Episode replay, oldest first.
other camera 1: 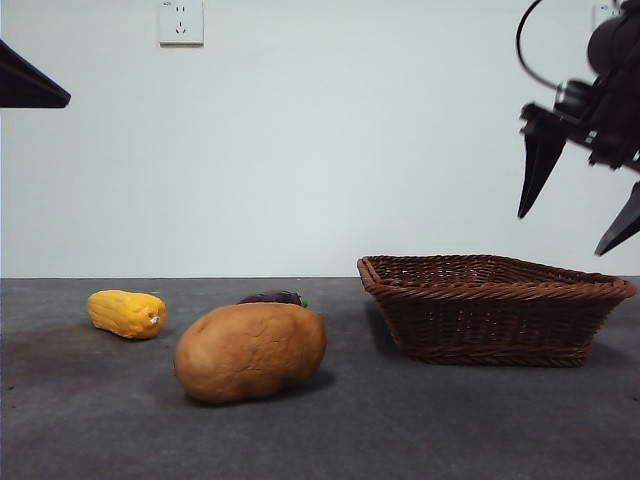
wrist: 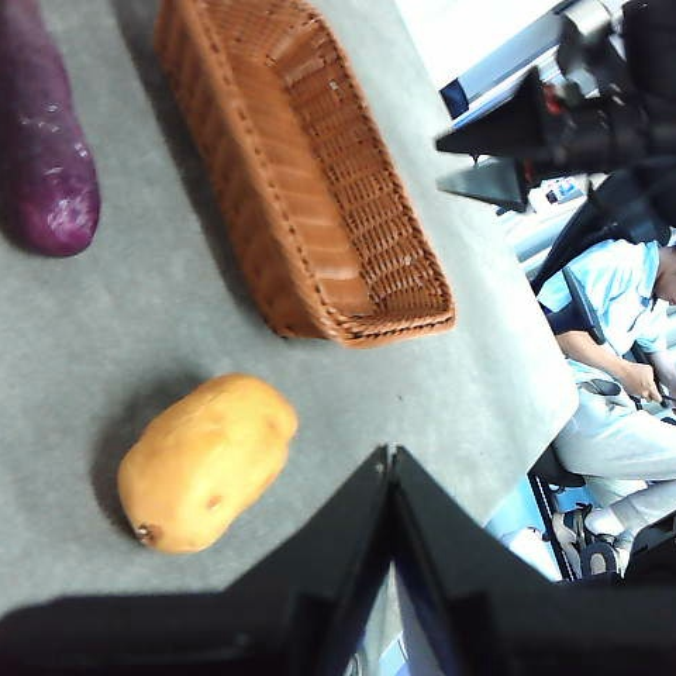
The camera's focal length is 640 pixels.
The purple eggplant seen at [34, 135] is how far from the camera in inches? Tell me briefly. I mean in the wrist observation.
About 11.0 in from the camera.
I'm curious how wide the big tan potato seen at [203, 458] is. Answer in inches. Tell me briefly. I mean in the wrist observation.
I'd estimate 2.1 in.
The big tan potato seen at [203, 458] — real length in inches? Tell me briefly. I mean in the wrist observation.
That's around 3.3 in.
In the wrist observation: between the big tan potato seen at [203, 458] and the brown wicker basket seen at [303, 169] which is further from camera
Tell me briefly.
The farther one is the brown wicker basket.
